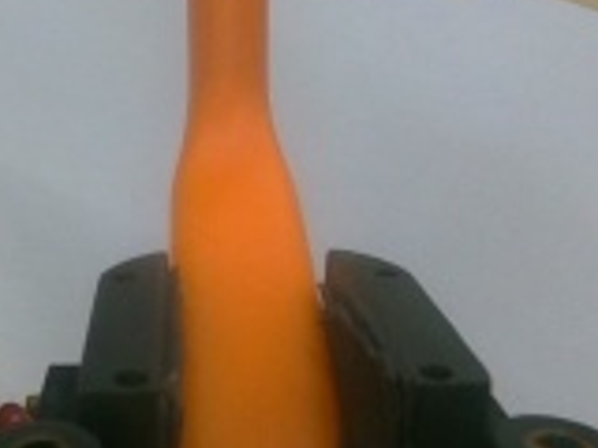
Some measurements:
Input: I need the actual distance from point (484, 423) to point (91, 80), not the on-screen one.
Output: 0.227 m
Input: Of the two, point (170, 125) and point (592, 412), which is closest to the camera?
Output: point (592, 412)
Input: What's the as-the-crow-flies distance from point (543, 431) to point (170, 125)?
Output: 0.205 m
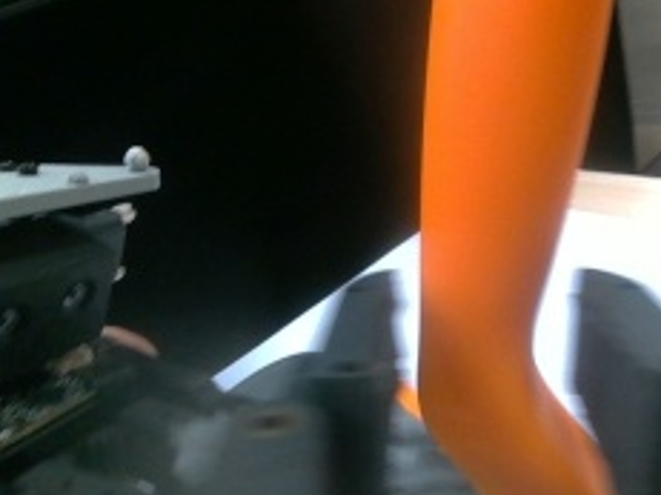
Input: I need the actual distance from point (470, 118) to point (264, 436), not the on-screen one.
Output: 0.047 m
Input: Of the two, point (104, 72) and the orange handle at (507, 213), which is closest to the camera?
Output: the orange handle at (507, 213)
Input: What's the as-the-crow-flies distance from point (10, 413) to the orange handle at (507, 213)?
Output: 0.132 m
